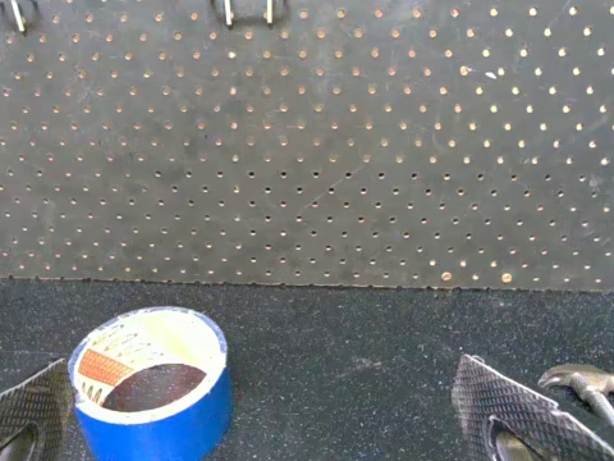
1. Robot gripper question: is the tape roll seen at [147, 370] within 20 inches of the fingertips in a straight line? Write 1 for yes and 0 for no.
1
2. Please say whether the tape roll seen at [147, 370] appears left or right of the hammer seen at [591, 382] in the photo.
Left.
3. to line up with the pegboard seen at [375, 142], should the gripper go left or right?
Right.
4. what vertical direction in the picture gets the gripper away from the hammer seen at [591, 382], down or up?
Up.
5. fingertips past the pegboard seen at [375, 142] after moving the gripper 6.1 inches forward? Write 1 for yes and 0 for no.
0
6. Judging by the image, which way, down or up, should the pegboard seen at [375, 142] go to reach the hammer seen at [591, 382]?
Down.
